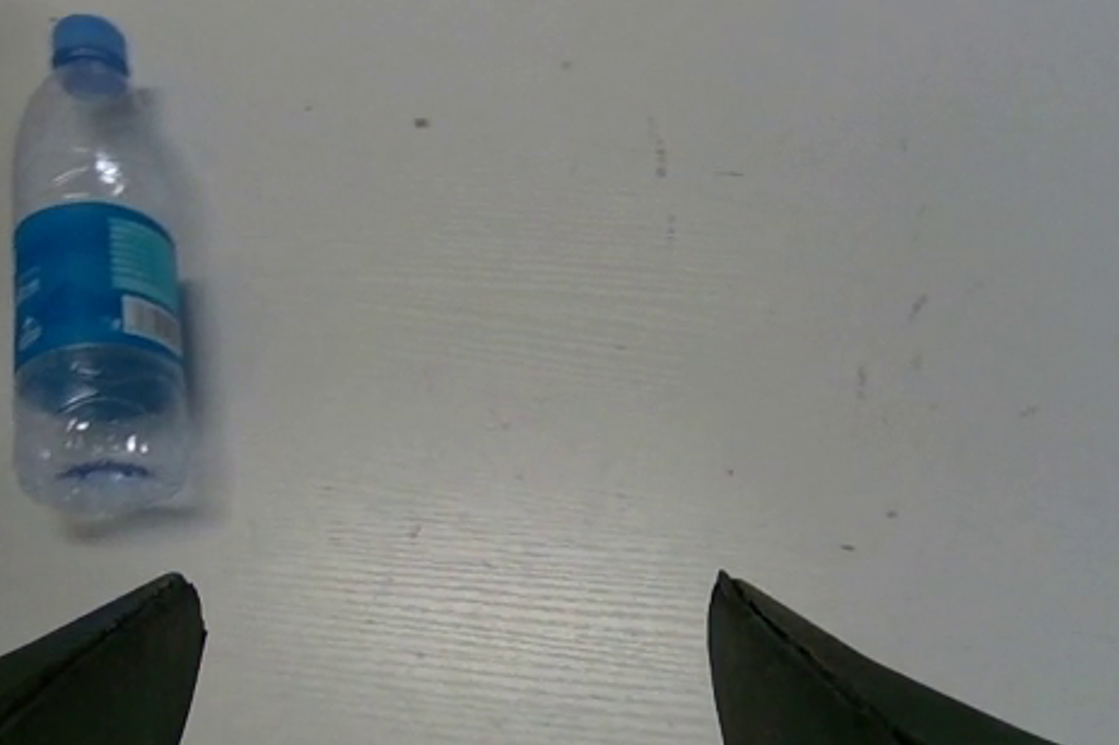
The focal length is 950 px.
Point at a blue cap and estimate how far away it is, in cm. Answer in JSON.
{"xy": [83, 34], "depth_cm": 41.5}
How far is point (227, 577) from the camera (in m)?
0.373
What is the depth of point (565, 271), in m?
0.405
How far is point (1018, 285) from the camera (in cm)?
38.5
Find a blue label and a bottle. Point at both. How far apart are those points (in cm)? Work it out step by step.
Blue label: at (92, 261), depth ≈ 35.6 cm
Bottle: at (102, 420), depth ≈ 34.4 cm
Offset in the image plane ≈ 6.2 cm
Depth offset = 35.6 - 34.4 = 1.2 cm
Distance = √(offset in the image plane² + depth offset²) = √(6.2² + 1.2²) = 6.3 cm
